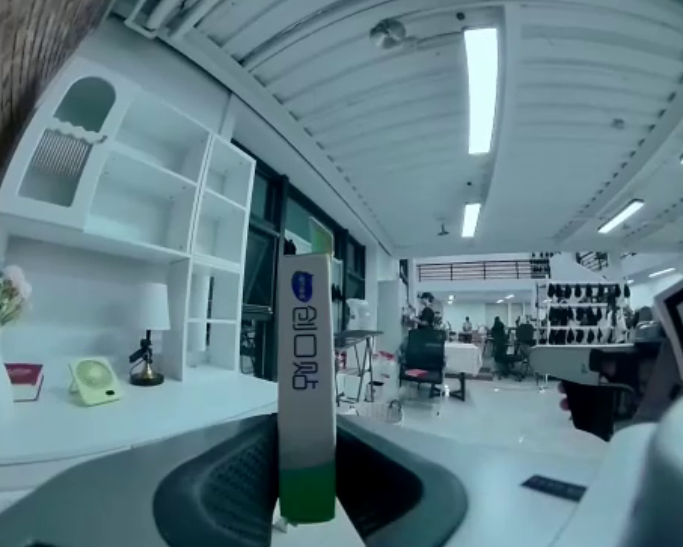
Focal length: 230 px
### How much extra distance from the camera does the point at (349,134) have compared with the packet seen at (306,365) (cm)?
217.0 cm

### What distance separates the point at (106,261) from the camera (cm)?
67.2 cm

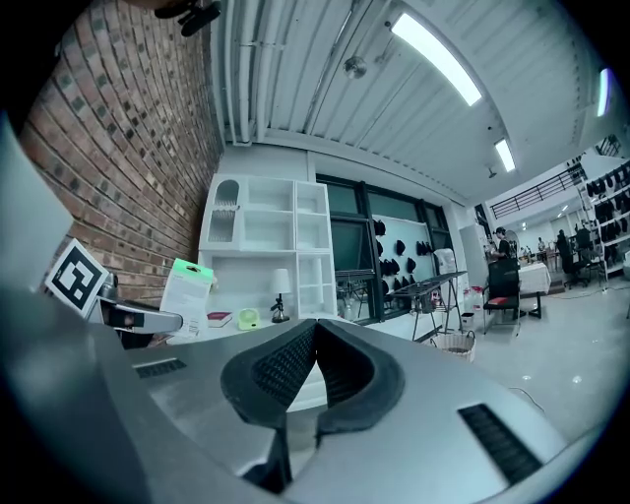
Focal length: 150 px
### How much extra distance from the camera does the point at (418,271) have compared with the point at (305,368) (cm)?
226.2 cm

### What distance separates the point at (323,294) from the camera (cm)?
129.6 cm

